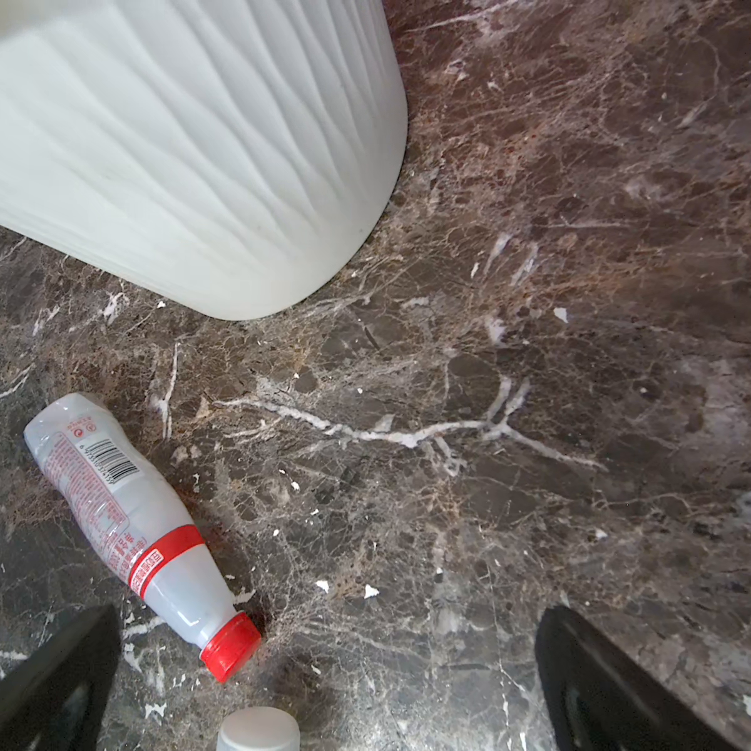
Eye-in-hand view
Can you tell me the distance from the gripper's fingers to the cream ribbed bin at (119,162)? Give it in millimetres.
Answer:
159mm
Left or right of the claw is the red-capped bottle?
Answer:
left
Forward gap along the gripper's pointing direction between gripper tips and the red-capped bottle? Give it in millimetres.
Answer:
124mm
